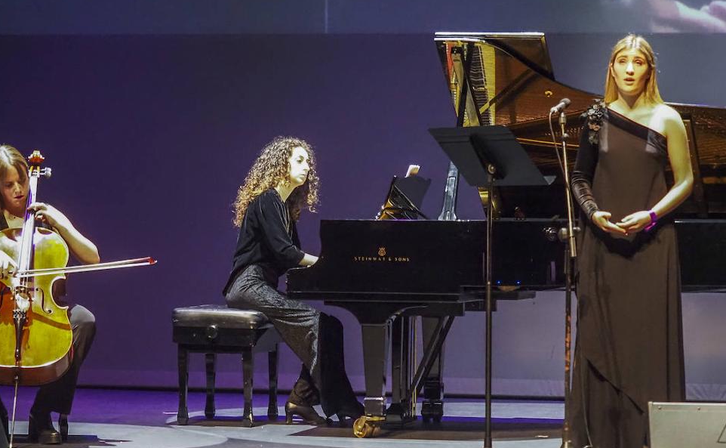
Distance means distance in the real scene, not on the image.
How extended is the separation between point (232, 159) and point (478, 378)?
2.06 metres

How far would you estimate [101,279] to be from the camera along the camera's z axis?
14.3 m

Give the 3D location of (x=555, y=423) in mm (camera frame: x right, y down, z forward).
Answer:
(937, 972, 11057)

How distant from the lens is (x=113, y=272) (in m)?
14.3

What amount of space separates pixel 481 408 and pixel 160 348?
257cm

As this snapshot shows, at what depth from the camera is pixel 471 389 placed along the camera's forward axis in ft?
45.0

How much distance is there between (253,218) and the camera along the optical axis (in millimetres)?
10945

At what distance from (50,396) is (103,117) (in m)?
5.45

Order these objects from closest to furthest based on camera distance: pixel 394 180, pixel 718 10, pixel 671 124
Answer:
pixel 671 124 → pixel 394 180 → pixel 718 10

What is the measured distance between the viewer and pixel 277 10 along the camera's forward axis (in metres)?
13.6

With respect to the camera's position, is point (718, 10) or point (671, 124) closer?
point (671, 124)

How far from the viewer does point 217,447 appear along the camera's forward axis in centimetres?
895

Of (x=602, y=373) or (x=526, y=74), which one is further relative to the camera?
(x=526, y=74)

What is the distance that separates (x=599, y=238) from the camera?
24.3ft

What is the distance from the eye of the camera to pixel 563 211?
979 cm

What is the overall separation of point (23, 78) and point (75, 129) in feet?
1.62

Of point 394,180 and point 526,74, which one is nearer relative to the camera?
point 526,74

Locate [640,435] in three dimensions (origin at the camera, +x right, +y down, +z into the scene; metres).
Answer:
(0.89, 0.67, 7.24)

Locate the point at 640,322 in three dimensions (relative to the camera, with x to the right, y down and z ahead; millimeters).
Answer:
(892, 316, 7293)

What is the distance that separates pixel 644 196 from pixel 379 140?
21.6 ft

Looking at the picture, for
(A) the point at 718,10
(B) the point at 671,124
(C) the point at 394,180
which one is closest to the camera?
(B) the point at 671,124

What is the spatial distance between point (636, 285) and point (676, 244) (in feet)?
0.63

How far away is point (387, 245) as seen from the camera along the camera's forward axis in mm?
9379
